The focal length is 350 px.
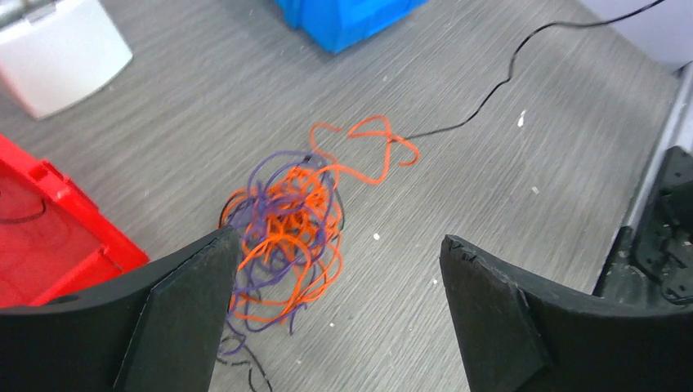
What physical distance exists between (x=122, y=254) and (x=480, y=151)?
32.5 centimetres

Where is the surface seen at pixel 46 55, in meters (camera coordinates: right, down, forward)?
(-0.207, -0.097, 0.241)

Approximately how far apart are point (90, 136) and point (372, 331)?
0.265 m

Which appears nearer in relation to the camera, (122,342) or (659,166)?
(122,342)

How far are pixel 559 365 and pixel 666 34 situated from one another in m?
0.704

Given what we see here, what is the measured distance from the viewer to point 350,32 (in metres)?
0.324

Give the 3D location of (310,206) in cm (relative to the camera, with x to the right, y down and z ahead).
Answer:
(-2.7, 0.7, 26.7)

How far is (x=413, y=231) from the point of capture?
311 mm

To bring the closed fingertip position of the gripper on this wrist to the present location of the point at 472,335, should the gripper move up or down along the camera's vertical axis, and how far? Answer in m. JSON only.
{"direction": "down", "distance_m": 0.025}

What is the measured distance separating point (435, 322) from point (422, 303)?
0.057 ft

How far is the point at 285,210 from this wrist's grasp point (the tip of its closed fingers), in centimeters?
11.6

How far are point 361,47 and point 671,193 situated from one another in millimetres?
376

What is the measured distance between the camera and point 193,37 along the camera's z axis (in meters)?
0.330

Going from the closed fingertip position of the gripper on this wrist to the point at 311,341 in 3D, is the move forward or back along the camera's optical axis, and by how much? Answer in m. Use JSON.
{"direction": "forward", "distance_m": 0.107}

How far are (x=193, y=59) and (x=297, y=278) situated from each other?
0.221 meters

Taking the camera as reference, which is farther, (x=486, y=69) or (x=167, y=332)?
(x=486, y=69)

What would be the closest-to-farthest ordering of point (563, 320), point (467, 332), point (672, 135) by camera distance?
1. point (563, 320)
2. point (467, 332)
3. point (672, 135)

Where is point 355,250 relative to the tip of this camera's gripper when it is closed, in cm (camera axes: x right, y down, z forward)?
(1.1, 2.6, 14.2)

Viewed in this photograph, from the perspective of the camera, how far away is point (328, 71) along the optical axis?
1.165 ft

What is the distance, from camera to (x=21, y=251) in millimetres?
231

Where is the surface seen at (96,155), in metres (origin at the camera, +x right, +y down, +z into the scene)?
(-0.191, -0.032, 0.268)

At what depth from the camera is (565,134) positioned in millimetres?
408

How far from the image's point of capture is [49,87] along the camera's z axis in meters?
0.255

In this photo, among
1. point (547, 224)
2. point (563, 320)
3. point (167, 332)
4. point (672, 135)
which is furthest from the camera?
point (672, 135)

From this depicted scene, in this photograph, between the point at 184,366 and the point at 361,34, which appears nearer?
the point at 184,366

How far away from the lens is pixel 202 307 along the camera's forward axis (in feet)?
0.361

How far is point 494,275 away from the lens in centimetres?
9.5
